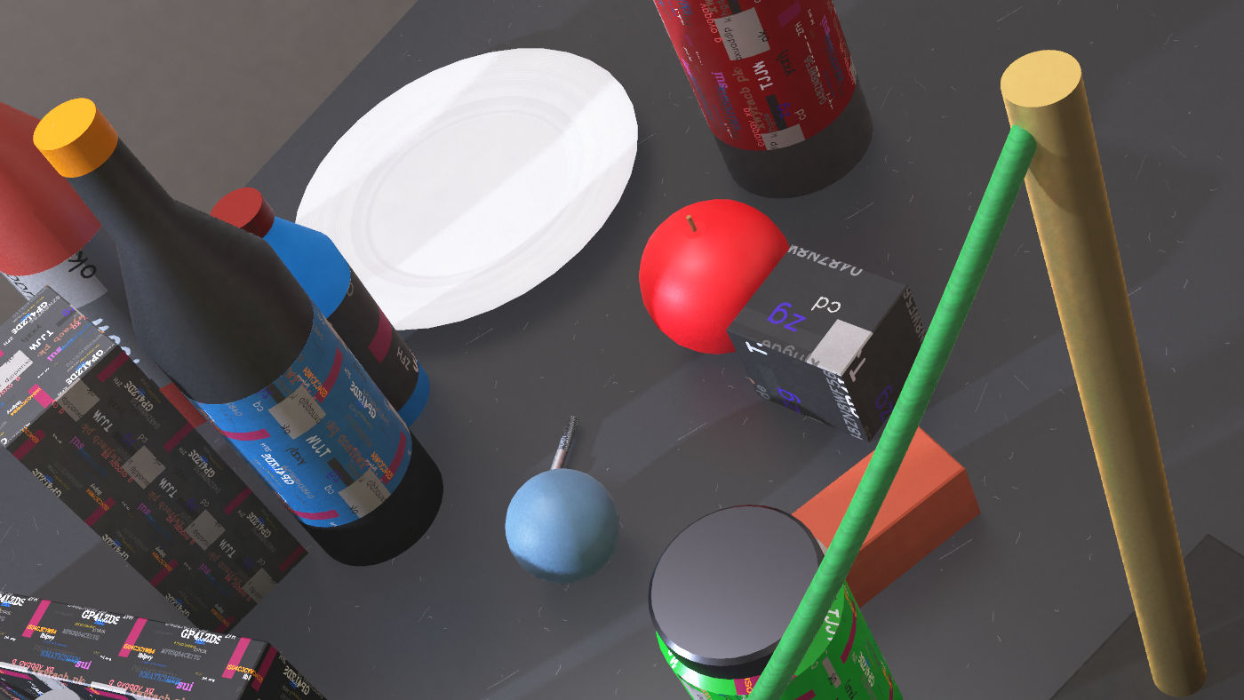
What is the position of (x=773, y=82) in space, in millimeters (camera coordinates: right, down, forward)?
(80, -141, 919)

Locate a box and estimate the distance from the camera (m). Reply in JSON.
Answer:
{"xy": [135, 466], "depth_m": 0.847}

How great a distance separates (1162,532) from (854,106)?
0.40 m

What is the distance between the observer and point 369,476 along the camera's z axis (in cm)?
88.3

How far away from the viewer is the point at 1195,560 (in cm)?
74.9

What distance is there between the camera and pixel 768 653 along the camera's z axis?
65.3cm

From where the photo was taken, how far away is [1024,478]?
2.694ft

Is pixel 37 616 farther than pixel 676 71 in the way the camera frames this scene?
No

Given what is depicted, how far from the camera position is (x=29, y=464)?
0.81m

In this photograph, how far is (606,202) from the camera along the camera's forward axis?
1016 mm

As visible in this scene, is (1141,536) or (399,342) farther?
(399,342)

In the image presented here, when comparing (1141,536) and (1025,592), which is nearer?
(1141,536)

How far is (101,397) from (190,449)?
63 mm

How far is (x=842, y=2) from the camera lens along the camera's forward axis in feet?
3.52

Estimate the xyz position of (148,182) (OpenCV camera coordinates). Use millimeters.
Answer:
(-206, -73, 760)

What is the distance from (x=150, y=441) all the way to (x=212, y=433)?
0.613 feet

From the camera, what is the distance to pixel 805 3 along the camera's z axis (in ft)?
2.95

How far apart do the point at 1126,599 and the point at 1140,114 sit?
0.969 feet

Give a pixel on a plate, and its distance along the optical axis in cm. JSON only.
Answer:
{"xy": [474, 182], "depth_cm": 108.3}
